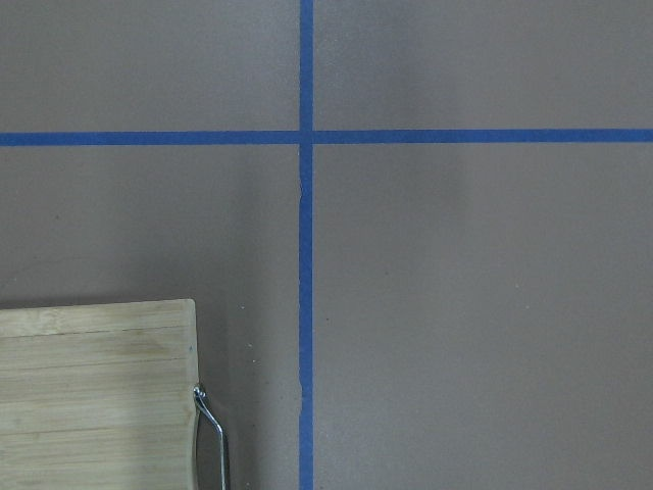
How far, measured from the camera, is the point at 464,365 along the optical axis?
1.174ft

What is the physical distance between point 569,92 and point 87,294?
402 mm

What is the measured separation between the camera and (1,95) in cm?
36.0

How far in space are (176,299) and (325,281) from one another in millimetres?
111

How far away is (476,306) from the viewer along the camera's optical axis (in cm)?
36.0

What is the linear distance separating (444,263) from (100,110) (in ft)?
0.947

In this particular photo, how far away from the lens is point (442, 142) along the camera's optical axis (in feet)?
1.192

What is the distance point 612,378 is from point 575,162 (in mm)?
168

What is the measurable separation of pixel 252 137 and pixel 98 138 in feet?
0.386

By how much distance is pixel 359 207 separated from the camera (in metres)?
0.361

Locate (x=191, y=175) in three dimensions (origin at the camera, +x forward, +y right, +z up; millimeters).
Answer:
(360, -104, 52)

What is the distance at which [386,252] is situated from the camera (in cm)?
36.0

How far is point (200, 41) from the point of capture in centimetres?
36.4

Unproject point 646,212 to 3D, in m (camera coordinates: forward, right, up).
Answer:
(0.363, 0.248, 0.024)

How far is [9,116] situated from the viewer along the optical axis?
0.360 meters

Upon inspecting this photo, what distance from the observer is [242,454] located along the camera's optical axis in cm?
35.3

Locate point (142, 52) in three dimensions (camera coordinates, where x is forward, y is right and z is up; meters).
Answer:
(0.363, -0.142, 0.147)

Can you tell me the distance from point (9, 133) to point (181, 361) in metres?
0.220
